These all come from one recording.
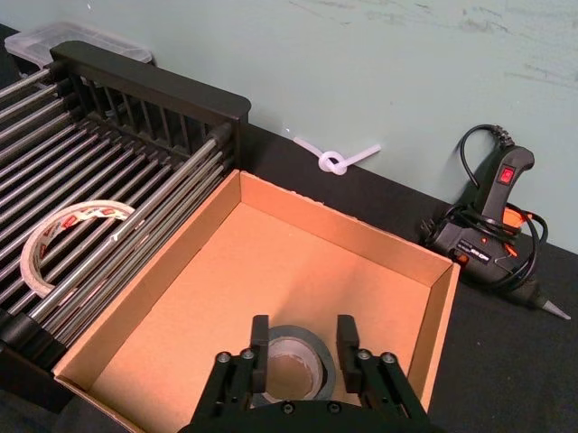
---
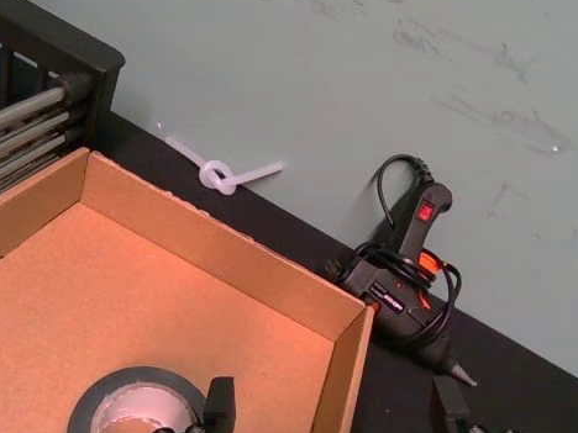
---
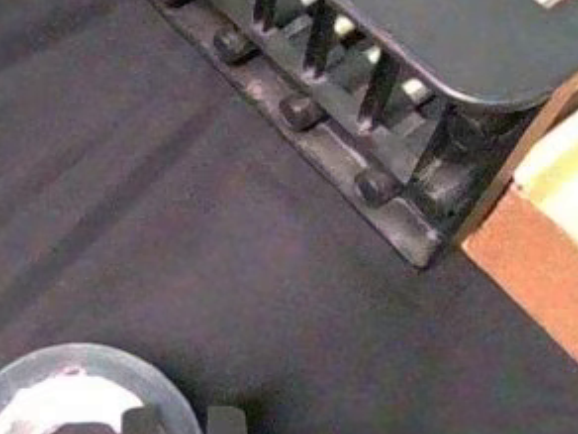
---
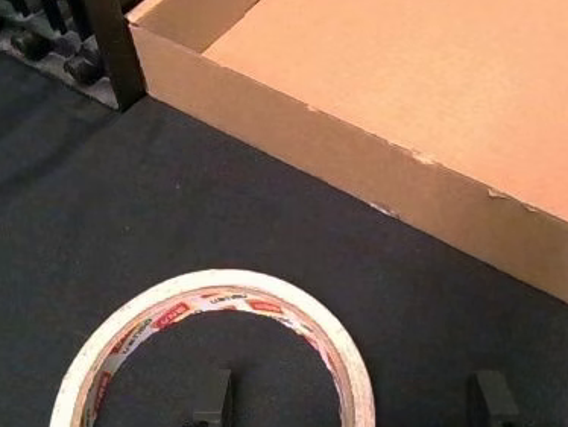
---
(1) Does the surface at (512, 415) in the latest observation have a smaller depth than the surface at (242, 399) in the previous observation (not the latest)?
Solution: yes
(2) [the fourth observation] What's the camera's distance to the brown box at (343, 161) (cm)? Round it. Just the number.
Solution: 22
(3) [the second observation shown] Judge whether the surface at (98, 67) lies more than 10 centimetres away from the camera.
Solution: yes
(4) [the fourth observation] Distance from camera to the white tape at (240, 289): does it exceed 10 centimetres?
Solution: yes
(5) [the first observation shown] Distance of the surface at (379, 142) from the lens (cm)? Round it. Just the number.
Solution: 35
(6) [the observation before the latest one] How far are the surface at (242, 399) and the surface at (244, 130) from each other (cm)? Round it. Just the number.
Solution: 8
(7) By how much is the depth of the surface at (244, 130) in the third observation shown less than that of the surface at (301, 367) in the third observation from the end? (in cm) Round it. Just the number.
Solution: 5
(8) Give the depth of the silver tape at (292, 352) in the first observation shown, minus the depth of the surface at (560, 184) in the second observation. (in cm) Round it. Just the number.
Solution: -7
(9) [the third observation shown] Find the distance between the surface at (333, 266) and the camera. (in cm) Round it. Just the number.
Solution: 22
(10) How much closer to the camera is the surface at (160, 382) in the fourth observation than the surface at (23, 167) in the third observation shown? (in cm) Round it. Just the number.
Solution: 4
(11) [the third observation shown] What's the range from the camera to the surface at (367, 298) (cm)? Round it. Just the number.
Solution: 22
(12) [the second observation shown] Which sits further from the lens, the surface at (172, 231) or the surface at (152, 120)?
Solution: surface at (152, 120)
